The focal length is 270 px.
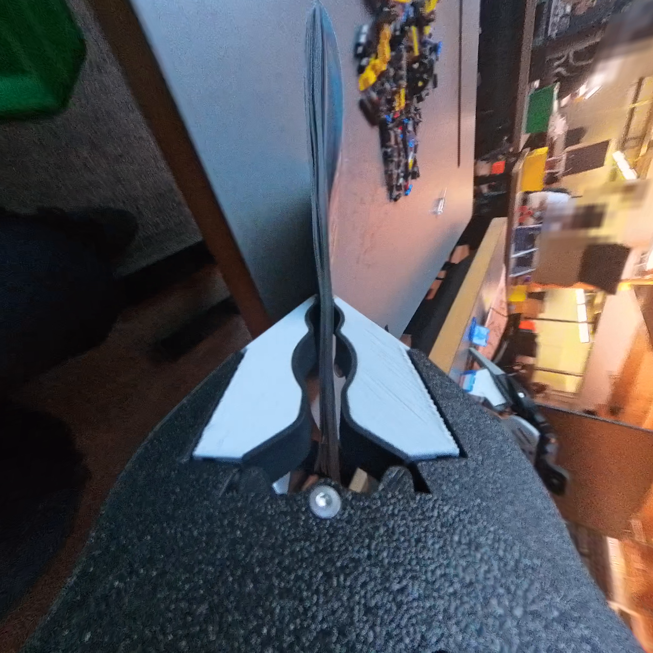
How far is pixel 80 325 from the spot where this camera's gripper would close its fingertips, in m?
0.22

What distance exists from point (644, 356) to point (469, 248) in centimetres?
454.4

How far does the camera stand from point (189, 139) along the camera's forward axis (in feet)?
0.44

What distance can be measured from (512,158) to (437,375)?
2138 mm

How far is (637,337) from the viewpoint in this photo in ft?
15.36

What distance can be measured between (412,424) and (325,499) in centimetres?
3.0

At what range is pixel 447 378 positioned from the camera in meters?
0.09

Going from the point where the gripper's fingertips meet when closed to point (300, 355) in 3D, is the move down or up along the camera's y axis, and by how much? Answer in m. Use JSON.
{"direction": "down", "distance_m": 0.024}

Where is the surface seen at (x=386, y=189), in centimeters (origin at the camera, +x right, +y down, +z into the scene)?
(6.8, -15.6, 31.3)

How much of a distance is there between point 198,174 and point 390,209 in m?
0.24

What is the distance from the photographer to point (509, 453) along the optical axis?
64 mm

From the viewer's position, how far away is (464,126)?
1.828 feet

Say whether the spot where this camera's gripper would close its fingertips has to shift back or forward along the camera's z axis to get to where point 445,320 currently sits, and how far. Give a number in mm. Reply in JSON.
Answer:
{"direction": "forward", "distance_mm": 306}

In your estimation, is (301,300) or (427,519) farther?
(301,300)

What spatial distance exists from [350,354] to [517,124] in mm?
1848

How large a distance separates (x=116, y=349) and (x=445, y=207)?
2.679 ft

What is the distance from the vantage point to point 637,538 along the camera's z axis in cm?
455.8

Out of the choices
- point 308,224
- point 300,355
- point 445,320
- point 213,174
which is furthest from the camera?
point 445,320

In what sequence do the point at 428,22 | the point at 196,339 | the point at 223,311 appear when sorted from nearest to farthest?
1. the point at 428,22
2. the point at 196,339
3. the point at 223,311

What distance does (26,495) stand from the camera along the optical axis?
1.015 feet

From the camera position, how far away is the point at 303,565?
0.143 ft

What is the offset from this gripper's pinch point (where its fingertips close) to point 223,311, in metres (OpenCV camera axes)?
(-0.334, -0.034, 0.741)

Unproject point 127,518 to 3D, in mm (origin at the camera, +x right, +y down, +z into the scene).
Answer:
(-38, 37, 52)

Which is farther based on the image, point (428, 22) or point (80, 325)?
point (428, 22)

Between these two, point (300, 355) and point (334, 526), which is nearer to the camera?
point (334, 526)

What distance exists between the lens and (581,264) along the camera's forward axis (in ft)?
5.18

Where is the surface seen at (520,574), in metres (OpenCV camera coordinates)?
(0.030, 0.039, 0.043)
